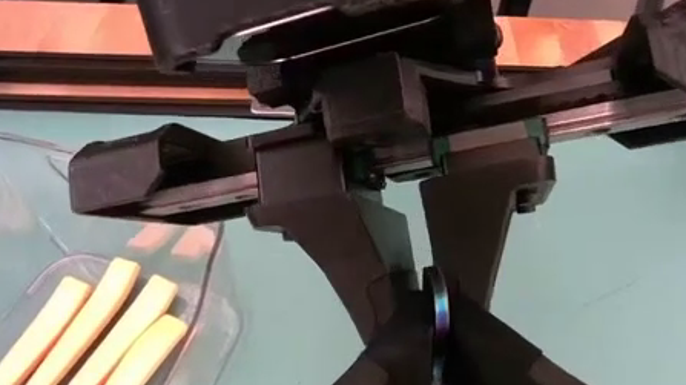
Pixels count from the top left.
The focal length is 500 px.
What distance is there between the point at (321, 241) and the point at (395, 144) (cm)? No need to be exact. 3 cm
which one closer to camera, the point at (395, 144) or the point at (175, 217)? the point at (395, 144)
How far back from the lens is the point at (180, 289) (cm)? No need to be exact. 33 cm
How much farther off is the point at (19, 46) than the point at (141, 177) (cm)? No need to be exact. 36 cm
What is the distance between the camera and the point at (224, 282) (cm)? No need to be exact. 34 cm
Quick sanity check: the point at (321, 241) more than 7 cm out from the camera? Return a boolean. true
